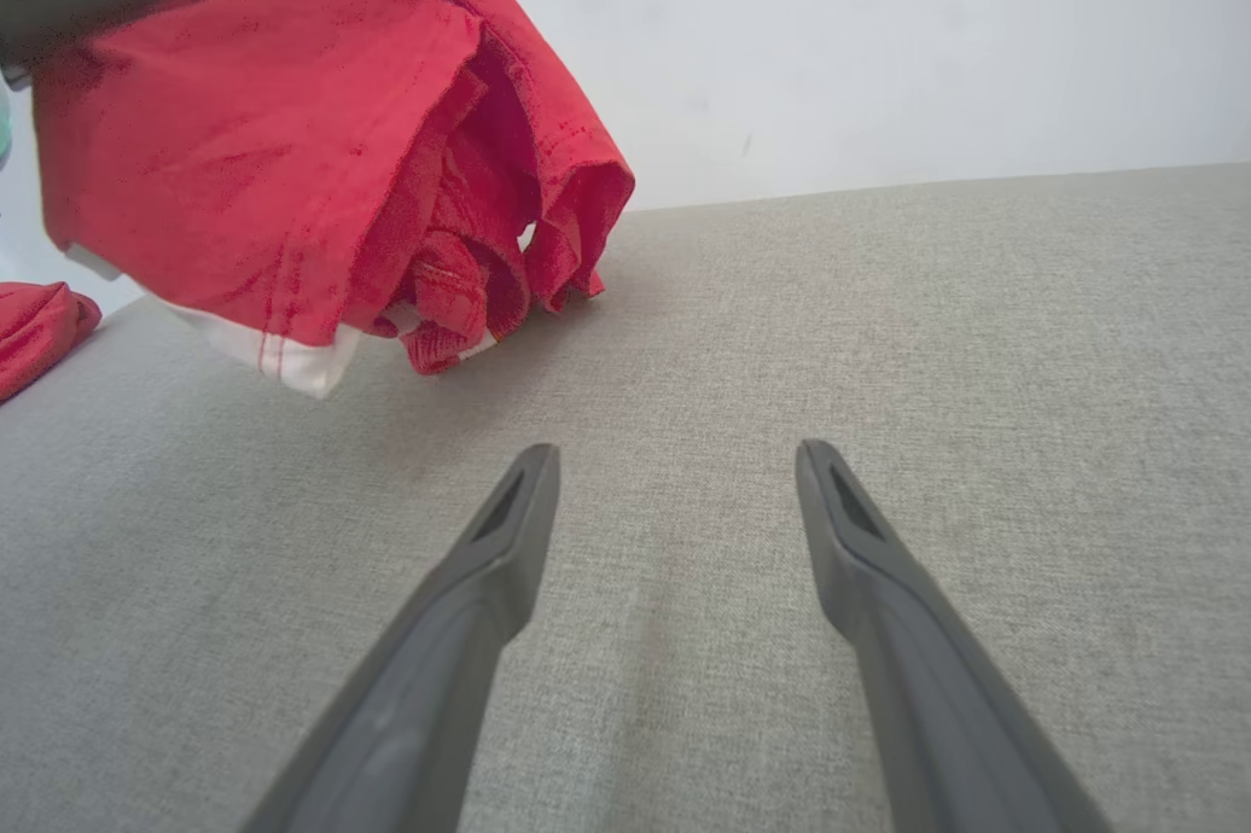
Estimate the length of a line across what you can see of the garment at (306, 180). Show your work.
Physical size ≈ 15.1 cm
Edge pixels: (119, 271), (559, 58)
Size in pixels = √((559 - 119)² + (271 - 58)²) = 489 px
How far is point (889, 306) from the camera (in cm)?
24.5
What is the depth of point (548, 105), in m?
0.20
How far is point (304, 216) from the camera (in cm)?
16.1
